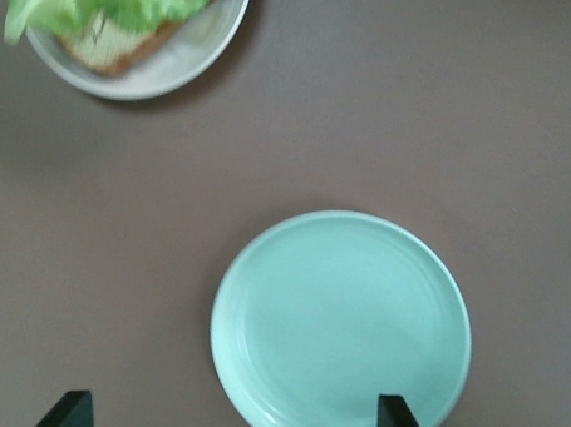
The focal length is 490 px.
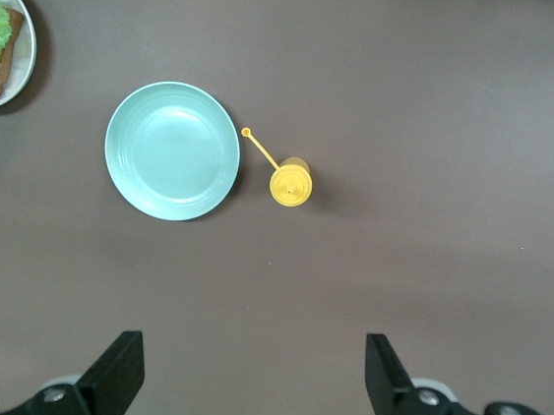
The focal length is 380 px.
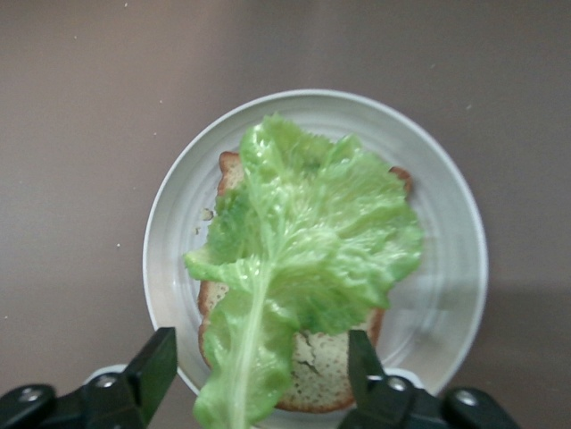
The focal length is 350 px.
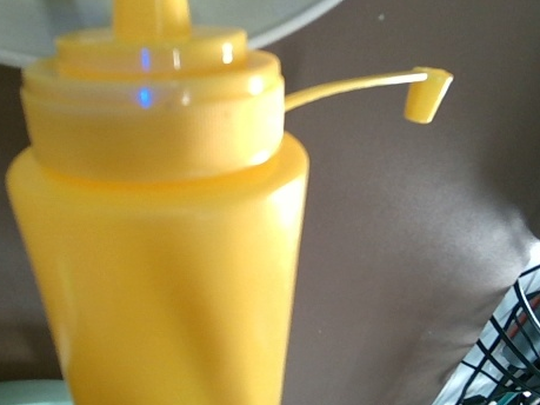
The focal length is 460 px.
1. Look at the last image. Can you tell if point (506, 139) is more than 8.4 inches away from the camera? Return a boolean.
true
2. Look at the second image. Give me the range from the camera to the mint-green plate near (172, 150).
roughly 22.3 inches
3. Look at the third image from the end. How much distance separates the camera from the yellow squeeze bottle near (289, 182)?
roughly 16.6 inches
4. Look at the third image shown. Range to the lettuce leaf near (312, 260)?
roughly 6.8 inches
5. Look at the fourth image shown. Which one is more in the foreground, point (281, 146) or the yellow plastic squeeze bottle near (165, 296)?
the yellow plastic squeeze bottle near (165, 296)
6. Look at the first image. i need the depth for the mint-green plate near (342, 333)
roughly 15.3 inches
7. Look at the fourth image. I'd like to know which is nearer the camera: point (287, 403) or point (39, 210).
point (39, 210)
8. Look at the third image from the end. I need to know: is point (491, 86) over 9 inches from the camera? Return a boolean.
true
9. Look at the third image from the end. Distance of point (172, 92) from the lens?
roughly 21.4 inches
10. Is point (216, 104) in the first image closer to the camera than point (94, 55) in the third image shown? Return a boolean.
false
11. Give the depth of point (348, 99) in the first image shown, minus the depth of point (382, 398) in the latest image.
-2.6 inches
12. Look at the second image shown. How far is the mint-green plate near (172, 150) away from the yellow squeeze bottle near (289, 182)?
roughly 9.0 inches
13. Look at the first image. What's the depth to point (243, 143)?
roughly 15.7 inches
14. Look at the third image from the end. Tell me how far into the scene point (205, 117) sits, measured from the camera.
roughly 21.7 inches
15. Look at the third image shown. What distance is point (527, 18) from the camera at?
roughly 7.9 inches
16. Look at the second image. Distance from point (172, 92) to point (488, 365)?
roughly 25.2 inches
